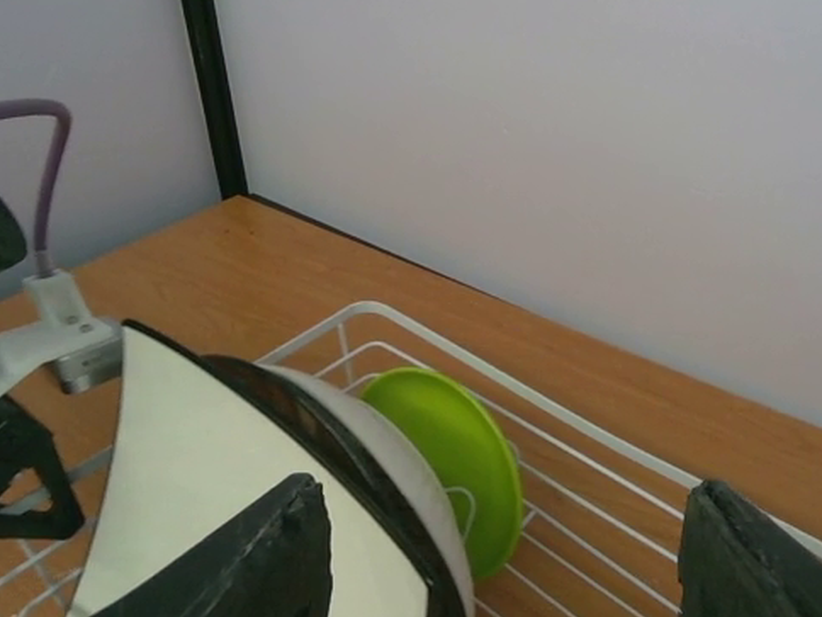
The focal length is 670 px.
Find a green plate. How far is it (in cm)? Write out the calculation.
Position in the image: (440, 417)
Endpoints: (402, 368), (514, 547)
Span in pixels = √((514 − 402)² + (547 − 368)²) = 211 px
Real span ≈ 13.1 cm
Depth = focal length × real span ÷ span in pixels = 670 × 13.1 ÷ 211 = 41.6 cm
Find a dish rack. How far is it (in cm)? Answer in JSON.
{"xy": [579, 609], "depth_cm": 44.9}
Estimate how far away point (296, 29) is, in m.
0.768
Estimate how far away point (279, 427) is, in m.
0.282
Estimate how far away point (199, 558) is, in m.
0.067
